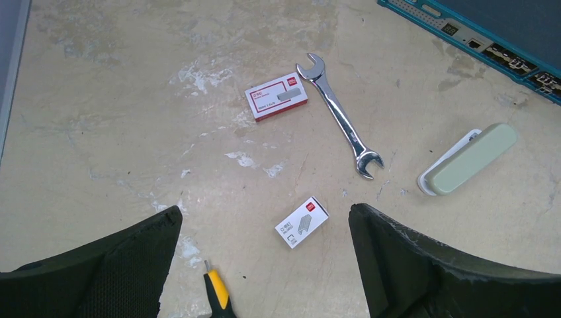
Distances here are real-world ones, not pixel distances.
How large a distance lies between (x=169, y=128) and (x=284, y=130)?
14.0 centimetres

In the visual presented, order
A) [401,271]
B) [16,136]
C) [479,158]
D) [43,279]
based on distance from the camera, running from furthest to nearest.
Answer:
1. [16,136]
2. [479,158]
3. [401,271]
4. [43,279]

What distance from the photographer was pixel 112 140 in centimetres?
34.1

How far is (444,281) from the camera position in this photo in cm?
7.2

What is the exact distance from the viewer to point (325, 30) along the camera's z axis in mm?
367

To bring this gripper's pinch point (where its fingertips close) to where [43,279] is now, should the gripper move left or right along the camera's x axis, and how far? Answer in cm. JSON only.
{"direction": "left", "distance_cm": 4.6}

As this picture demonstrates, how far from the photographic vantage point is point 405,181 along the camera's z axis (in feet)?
1.13

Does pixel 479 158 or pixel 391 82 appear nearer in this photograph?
pixel 479 158

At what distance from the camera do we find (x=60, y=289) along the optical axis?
67 millimetres

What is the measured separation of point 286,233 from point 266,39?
0.794ft

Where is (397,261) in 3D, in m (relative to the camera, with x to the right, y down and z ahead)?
(0.040, 0.035, 0.099)

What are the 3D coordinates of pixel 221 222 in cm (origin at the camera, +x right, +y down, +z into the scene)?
(-7.4, 7.0, 33.1)

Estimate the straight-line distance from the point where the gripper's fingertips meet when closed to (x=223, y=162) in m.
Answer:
0.20

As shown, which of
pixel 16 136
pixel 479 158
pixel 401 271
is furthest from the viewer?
pixel 16 136

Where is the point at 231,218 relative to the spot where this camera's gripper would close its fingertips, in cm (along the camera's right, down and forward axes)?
(-5.4, 4.2, 18.4)

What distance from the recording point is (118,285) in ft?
0.30

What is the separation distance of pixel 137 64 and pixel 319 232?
30.4 cm

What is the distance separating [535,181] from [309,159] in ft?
0.93

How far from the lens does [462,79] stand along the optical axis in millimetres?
364

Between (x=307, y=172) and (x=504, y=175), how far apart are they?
245mm

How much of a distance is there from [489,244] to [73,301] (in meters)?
0.41

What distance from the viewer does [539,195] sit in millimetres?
346

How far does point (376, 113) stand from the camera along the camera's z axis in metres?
0.35

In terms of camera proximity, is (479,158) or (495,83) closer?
(479,158)

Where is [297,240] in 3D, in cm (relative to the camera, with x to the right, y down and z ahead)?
(1.4, 8.8, 31.6)

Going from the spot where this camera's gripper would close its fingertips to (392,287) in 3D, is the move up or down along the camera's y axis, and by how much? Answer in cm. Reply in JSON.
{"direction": "down", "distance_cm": 2.1}

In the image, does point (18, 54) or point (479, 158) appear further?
point (18, 54)
